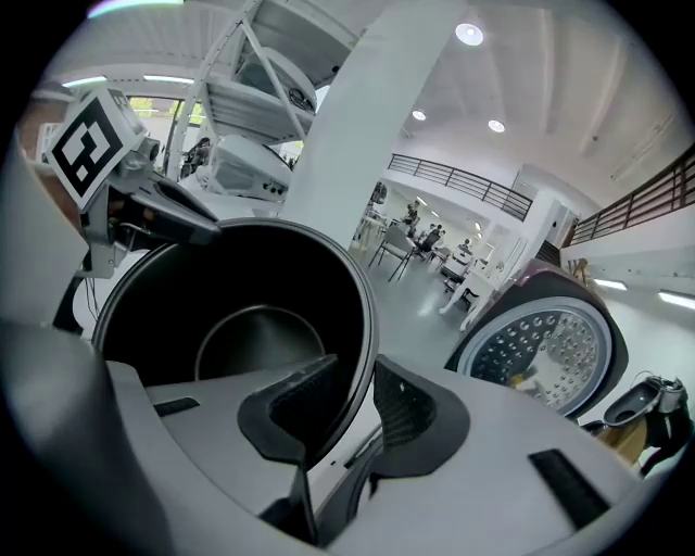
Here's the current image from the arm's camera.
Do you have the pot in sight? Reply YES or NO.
YES
